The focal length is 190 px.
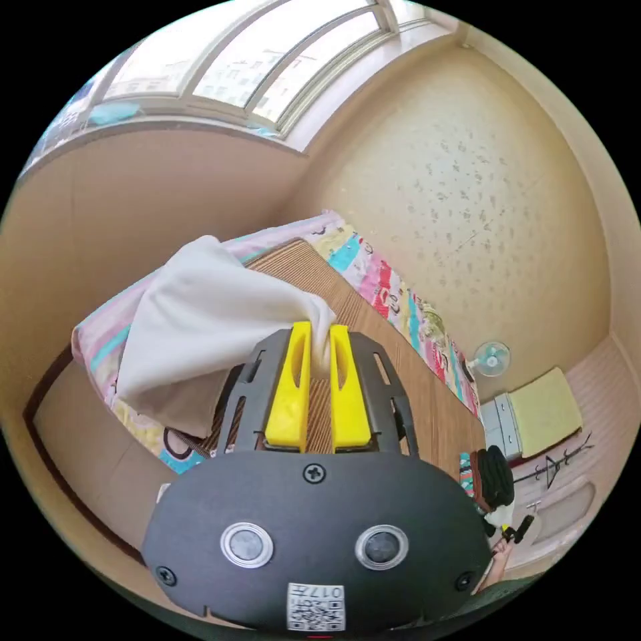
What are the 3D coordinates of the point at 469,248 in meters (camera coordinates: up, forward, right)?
(0.698, 1.305, 1.312)

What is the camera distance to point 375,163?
3.964 ft

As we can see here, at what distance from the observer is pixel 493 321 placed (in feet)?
5.022

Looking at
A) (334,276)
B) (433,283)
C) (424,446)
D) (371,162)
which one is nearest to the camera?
(424,446)

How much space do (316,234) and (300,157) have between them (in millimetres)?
798

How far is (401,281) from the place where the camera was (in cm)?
164.8

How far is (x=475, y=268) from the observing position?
4.496ft

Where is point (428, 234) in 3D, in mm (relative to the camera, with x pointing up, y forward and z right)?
(809, 1398, 922)

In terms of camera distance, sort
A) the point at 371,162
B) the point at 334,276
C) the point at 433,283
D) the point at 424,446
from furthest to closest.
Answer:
the point at 433,283, the point at 371,162, the point at 334,276, the point at 424,446

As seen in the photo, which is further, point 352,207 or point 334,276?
point 352,207

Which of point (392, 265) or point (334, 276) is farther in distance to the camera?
point (392, 265)

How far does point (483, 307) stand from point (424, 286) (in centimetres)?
69.9

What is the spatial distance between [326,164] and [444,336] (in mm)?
1903

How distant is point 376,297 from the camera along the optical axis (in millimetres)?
1098

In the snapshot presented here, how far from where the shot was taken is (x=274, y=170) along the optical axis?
1047 mm

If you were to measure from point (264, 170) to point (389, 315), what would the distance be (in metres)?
1.261

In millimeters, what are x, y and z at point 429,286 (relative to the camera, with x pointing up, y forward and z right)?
(383, 1633, 1022)

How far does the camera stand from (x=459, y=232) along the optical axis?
4.184ft

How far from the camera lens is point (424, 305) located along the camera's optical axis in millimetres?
1643

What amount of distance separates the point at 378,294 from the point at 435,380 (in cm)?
66.6

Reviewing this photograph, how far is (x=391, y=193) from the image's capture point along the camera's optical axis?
1.316m

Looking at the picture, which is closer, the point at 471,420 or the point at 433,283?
the point at 471,420

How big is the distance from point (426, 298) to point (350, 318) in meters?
1.302
